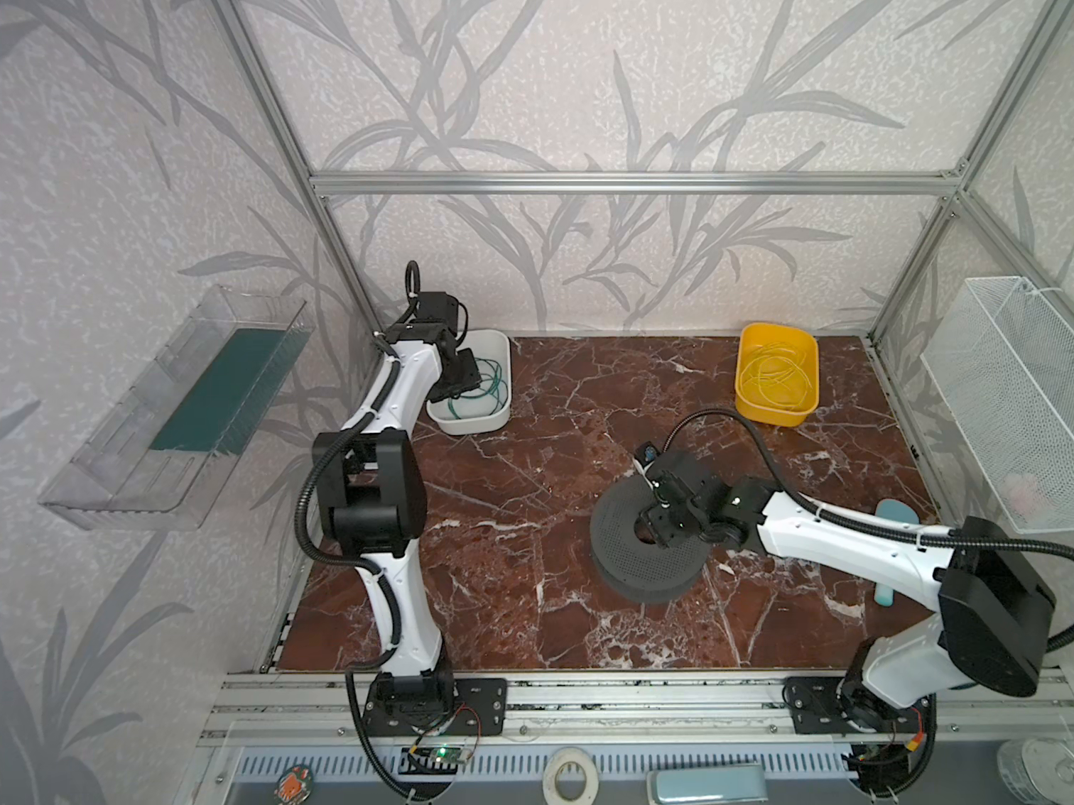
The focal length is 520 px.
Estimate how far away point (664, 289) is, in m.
1.193
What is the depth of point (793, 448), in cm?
104.5
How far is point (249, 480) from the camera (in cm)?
83.8
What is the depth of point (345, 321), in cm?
114.1
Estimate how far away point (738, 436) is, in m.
1.062
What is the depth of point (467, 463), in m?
1.016
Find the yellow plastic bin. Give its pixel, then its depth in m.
(776, 378), 1.134 m
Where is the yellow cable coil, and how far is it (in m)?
(780, 374), 1.135 m
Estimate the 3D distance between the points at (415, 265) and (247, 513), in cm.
47.9
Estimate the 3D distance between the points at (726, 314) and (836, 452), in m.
0.406
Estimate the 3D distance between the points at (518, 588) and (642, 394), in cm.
46.7
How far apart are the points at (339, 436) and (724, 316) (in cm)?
93.5
